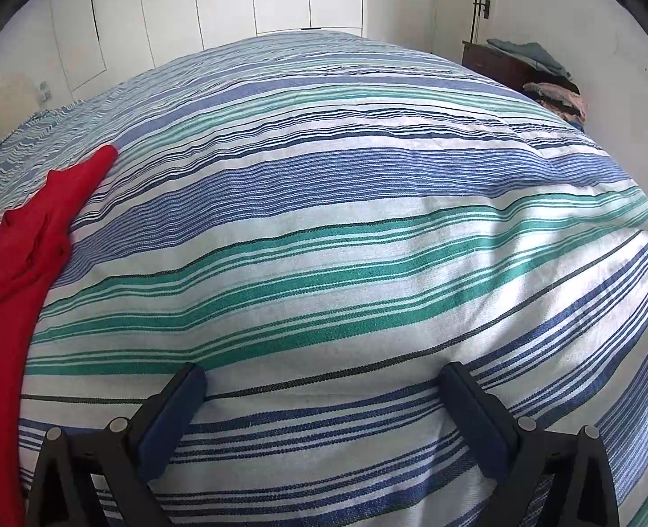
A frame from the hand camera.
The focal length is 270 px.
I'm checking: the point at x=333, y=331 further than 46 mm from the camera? Yes
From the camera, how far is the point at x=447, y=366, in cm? 8.4 cm
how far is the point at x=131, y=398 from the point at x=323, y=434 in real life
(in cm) 7.8 cm
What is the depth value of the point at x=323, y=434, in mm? 74 mm
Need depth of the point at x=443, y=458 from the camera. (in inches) 2.6 in
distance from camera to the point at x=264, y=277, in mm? 113 mm
